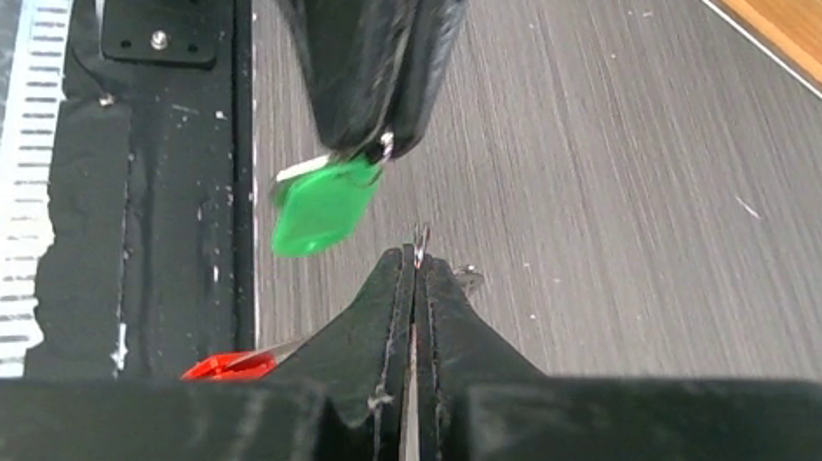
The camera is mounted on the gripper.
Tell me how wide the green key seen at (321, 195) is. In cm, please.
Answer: About 1.9 cm
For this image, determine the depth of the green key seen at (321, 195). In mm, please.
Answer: About 150 mm
